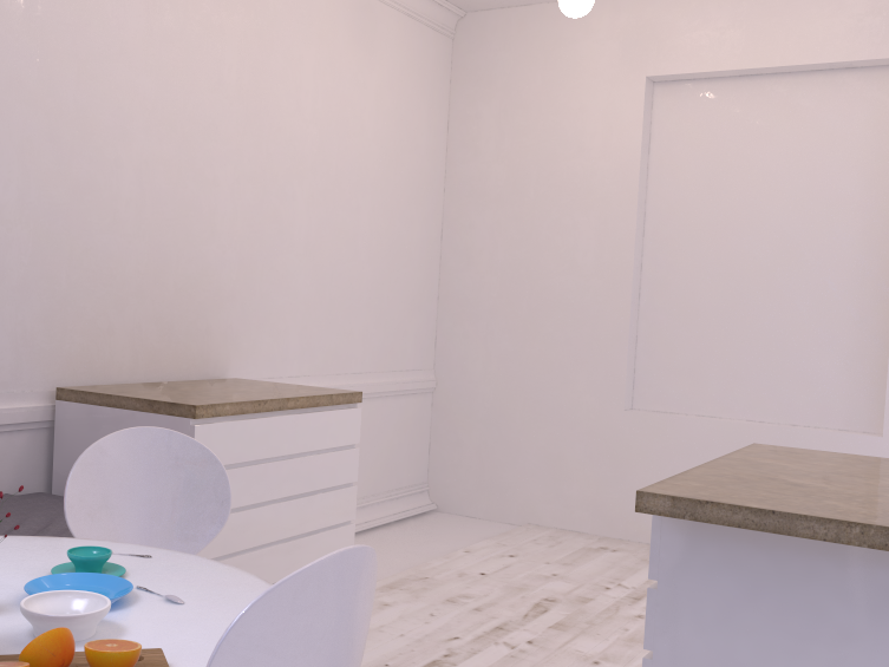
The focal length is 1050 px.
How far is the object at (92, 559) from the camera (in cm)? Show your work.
Endpoints: (67, 553), (110, 556)
True size: about 8.7 cm
Apparent size = sqrt((110 - 67)^2 + (556 - 553)^2) = 43 px
Depth = focal length * true size / apparent size = 1050 * 8.7 / 43 = 212.4 cm
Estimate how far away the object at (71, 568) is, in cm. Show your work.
Endpoints: (52, 567), (126, 570)
True size: about 14.7 cm
Apparent size = sqrt((126 - 52)^2 + (570 - 567)^2) = 74 px
Depth = focal length * true size / apparent size = 1050 * 14.7 / 74 = 208.6 cm
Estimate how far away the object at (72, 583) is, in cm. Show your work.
Endpoints: (27, 582), (131, 591)
True size: about 19.1 cm
Apparent size = sqrt((131 - 27)^2 + (591 - 582)^2) = 104 px
Depth = focal length * true size / apparent size = 1050 * 19.1 / 104 = 192.8 cm
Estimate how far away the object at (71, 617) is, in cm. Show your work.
Endpoints: (20, 603), (104, 617)
True size: about 14.0 cm
Apparent size = sqrt((104 - 20)^2 + (617 - 603)^2) = 85 px
Depth = focal length * true size / apparent size = 1050 * 14.0 / 85 = 172.9 cm
